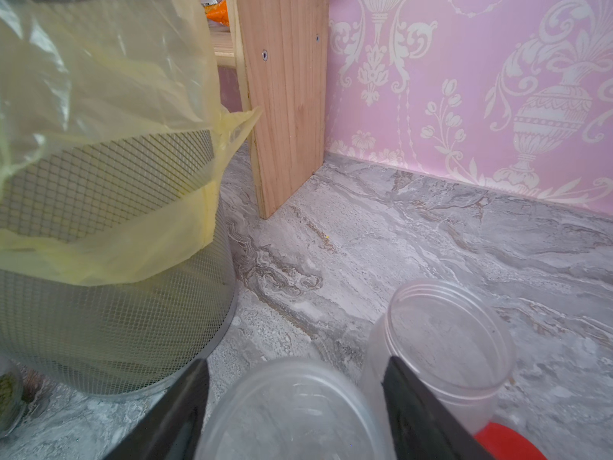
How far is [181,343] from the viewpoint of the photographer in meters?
0.225

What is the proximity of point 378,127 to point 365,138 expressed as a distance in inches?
1.34

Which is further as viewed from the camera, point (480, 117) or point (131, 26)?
point (480, 117)

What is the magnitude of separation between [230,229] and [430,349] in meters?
0.320

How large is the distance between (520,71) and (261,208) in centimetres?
42.5

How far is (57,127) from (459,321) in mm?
200

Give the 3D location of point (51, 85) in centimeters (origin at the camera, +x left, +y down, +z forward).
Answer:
(7.4, -3.9, 7.0)

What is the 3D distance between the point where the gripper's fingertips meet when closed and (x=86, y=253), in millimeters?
101

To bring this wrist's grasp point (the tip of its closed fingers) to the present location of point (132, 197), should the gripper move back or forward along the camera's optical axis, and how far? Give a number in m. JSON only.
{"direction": "forward", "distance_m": 0.020}

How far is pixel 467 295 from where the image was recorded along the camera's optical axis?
0.539 feet

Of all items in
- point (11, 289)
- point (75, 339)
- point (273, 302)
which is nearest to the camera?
point (11, 289)

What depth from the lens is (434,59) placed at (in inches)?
16.79

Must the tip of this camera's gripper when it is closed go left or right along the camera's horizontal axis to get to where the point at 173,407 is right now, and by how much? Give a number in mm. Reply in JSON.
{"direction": "left", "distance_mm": 32}

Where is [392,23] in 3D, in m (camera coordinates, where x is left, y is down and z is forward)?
(-0.139, -0.314, 0.424)

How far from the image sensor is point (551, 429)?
223 mm

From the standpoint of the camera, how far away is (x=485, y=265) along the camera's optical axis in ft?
1.138

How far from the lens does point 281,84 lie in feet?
1.106

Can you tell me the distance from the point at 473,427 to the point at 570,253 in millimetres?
349

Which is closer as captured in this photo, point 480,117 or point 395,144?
point 480,117

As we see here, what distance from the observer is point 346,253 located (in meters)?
0.361

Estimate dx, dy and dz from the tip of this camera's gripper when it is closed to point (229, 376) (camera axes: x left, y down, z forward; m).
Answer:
(0.070, 0.082, 0.149)

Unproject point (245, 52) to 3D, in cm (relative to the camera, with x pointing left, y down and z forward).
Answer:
(6.5, -17.4, 26.6)

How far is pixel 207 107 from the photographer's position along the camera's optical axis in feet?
0.383

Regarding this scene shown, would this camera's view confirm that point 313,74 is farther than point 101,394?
Yes

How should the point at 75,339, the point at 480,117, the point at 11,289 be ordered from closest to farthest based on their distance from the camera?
the point at 11,289 < the point at 75,339 < the point at 480,117

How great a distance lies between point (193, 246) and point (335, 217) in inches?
10.73

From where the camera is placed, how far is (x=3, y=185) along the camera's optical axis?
0.072 meters
